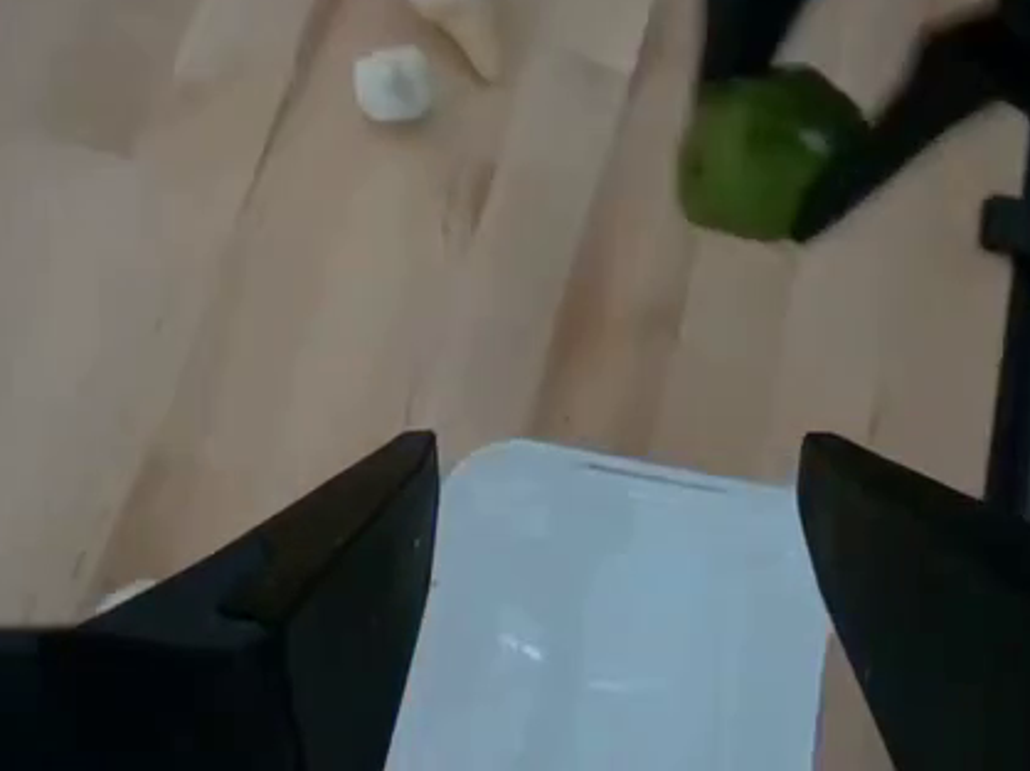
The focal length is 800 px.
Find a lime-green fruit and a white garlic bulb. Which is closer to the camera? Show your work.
Lime-green fruit: at (777, 119), depth ≈ 19.2 cm
White garlic bulb: at (393, 80), depth ≈ 31.3 cm
Depths: 19.2 < 31.3
Closer: lime-green fruit
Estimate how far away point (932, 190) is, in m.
0.367
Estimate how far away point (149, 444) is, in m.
0.294
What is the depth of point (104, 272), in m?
0.303
